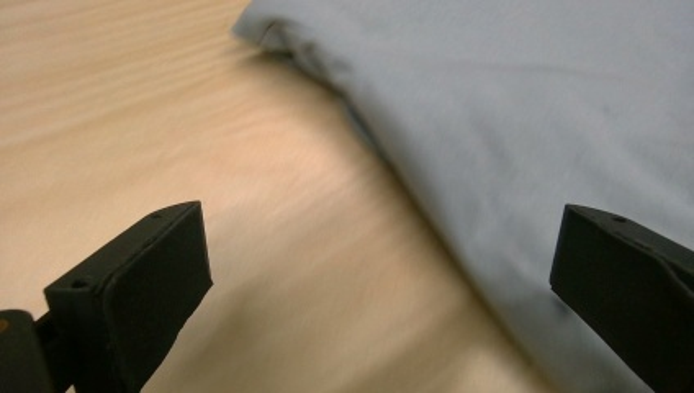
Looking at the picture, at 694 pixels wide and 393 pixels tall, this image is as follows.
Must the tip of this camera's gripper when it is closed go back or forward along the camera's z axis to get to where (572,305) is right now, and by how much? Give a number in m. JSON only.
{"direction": "back", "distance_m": 0.029}

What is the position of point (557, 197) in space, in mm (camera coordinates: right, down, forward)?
(79, 0, 133)

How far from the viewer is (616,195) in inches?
5.34

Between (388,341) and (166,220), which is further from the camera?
(388,341)

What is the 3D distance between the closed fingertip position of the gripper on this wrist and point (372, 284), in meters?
0.021

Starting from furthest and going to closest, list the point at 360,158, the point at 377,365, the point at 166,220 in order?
the point at 360,158 → the point at 377,365 → the point at 166,220

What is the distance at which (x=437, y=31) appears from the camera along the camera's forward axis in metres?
0.171

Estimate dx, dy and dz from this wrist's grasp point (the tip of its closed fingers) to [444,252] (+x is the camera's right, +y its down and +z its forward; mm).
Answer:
(24, 12, 9)

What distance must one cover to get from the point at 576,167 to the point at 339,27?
115 mm

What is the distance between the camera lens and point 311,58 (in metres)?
0.149

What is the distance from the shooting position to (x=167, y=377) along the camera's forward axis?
0.098m

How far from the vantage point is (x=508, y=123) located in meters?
0.147

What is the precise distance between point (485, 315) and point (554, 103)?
0.100 meters

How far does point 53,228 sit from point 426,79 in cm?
14.7

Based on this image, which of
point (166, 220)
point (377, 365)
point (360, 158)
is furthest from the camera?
point (360, 158)

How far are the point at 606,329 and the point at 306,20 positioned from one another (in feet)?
0.492

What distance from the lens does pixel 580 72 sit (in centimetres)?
16.7

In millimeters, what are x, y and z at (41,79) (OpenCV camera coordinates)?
(-121, -46, 140)

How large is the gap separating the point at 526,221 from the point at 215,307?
10.7cm

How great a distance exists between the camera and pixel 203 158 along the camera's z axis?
130 millimetres

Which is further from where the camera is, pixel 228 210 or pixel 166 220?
pixel 228 210

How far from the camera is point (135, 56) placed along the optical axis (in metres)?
0.149

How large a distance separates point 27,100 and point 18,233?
0.056 m

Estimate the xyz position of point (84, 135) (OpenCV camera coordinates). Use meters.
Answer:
(-0.097, -0.023, 0.130)

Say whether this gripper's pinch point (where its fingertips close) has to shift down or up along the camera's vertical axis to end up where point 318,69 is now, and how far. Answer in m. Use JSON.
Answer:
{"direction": "up", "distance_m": 0.061}

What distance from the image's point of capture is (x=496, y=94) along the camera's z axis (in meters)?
0.154

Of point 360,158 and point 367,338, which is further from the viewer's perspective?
point 360,158
